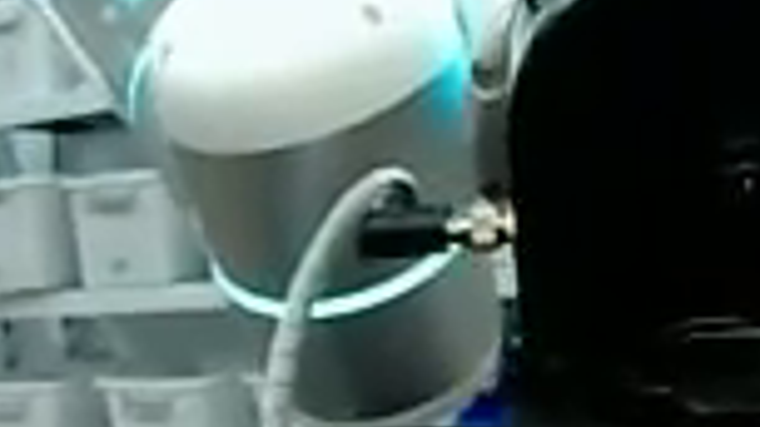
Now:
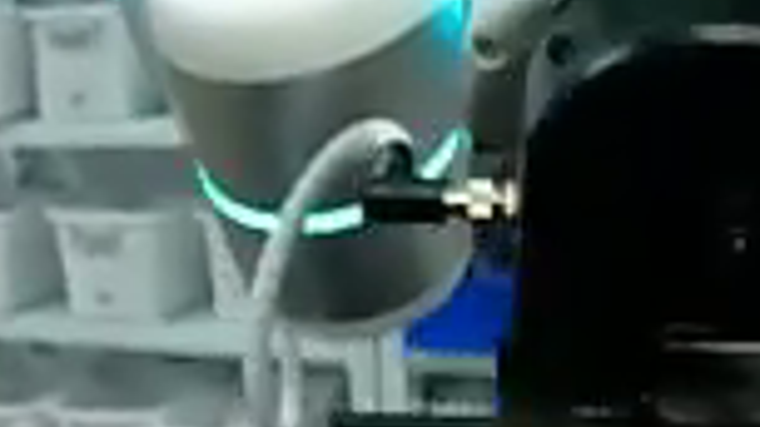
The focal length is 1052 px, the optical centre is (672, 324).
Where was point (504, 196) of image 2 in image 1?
[505, 213]
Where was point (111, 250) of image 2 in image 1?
[162, 417]
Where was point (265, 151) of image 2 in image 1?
[274, 227]
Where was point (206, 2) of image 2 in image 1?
[205, 74]
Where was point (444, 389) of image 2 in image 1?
out of view
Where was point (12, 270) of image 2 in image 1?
out of view
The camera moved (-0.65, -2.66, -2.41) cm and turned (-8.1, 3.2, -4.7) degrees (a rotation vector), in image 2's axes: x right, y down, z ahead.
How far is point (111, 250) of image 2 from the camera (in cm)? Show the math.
Same point in image 1: (162, 417)
Lens distortion: too large to triangulate
Depth ≈ 190.4 cm
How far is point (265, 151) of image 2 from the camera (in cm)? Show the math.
Same point in image 1: (274, 227)
Lens distortion: too large to triangulate
Depth ≈ 31.4 cm
